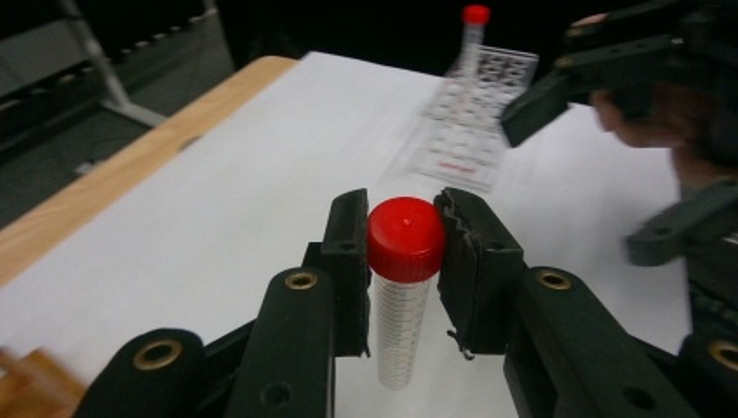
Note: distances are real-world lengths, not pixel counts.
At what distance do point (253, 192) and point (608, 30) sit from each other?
0.315 meters

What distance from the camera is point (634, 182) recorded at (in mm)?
377

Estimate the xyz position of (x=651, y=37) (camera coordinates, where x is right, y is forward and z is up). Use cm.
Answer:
(14.0, 18.6, 8.6)

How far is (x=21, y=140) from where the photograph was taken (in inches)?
59.70

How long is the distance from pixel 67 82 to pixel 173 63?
48.2cm

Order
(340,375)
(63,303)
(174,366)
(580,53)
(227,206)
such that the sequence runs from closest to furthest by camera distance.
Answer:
1. (174,366)
2. (580,53)
3. (340,375)
4. (63,303)
5. (227,206)

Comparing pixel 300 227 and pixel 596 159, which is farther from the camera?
pixel 596 159

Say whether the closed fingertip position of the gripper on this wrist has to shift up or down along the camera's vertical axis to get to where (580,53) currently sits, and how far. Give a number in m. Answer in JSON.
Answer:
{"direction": "up", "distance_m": 0.092}

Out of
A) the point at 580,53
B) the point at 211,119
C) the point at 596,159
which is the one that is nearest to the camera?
the point at 580,53

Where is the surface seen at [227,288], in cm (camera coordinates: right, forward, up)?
(-11.5, 30.5, -6.3)

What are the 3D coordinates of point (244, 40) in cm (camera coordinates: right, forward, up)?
(-47.3, 142.8, 64.1)

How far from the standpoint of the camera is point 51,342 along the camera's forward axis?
276mm

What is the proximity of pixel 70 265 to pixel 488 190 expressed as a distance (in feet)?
1.266

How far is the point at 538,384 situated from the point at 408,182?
1.074 ft

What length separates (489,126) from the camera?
337 mm

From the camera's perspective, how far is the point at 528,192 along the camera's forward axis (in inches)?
14.67

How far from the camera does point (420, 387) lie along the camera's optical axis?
0.249 meters

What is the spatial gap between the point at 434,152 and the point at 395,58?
93.1 cm

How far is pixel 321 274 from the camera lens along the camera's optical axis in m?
0.070

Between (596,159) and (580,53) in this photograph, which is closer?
(580,53)

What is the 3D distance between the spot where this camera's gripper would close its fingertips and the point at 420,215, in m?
0.029

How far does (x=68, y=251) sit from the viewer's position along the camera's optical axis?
335mm

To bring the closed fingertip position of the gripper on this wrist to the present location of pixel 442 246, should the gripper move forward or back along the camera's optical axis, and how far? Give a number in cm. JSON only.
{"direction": "back", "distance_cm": 3.0}

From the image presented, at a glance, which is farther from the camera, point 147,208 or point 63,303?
point 147,208

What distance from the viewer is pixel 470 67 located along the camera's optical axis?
1.324 feet

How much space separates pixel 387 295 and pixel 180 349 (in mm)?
48

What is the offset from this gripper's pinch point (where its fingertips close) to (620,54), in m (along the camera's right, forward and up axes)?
(0.113, 0.069, 0.083)
